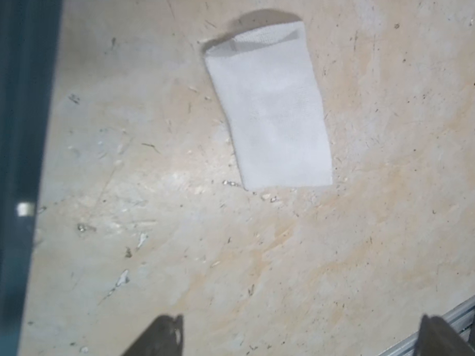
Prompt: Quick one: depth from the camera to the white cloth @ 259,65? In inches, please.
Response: 6.0 in

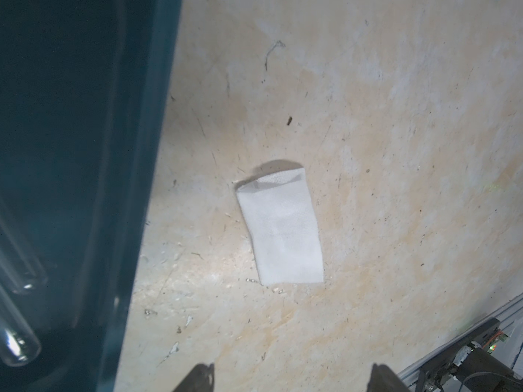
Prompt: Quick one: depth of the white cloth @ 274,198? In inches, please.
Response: 6.2 in

